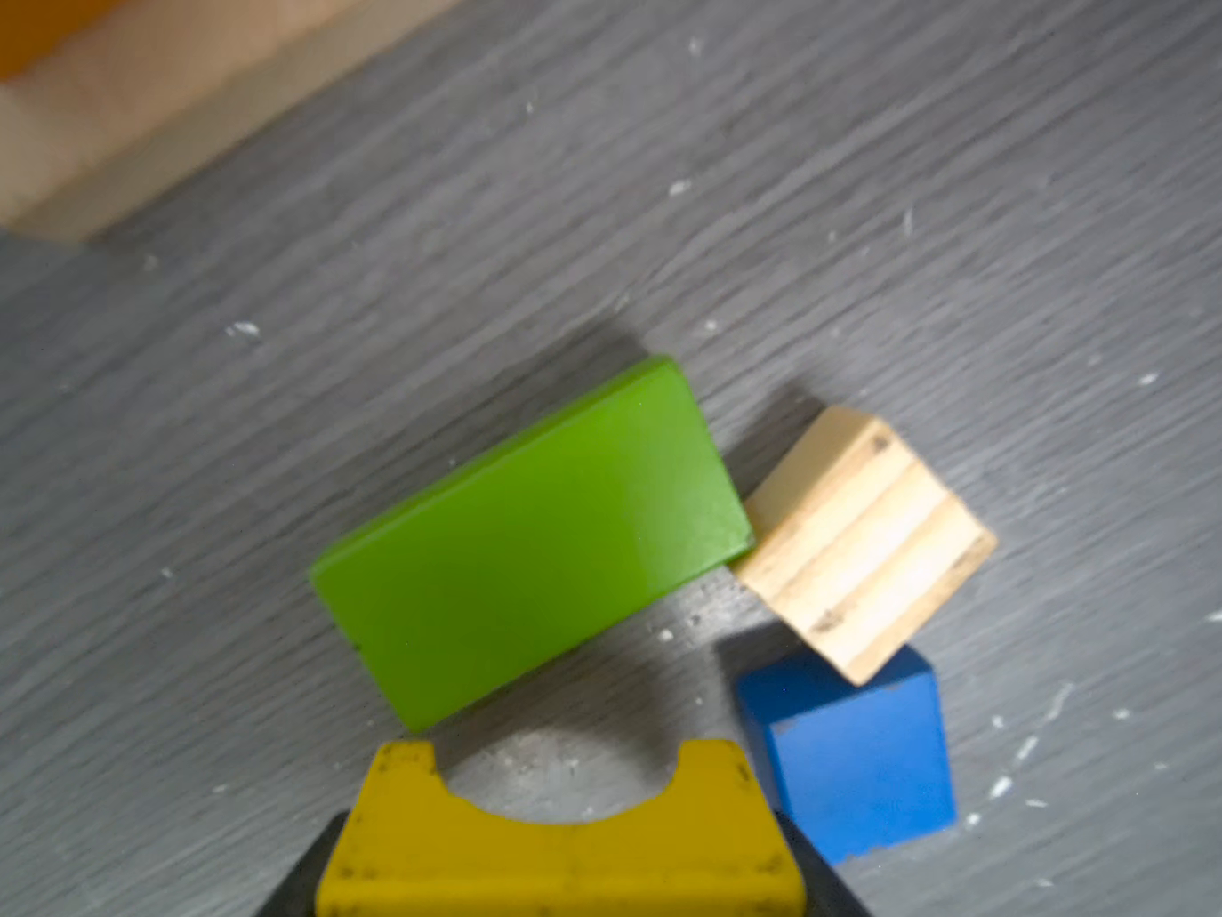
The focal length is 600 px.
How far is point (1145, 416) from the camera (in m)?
0.103
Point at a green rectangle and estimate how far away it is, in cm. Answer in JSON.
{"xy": [531, 545], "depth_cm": 8.6}
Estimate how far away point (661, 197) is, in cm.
9.0
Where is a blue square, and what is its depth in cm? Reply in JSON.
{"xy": [853, 748], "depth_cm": 9.8}
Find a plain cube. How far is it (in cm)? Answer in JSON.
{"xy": [866, 545], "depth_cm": 9.0}
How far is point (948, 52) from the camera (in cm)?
8.8
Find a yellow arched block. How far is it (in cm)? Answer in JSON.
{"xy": [558, 888], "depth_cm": 7.0}
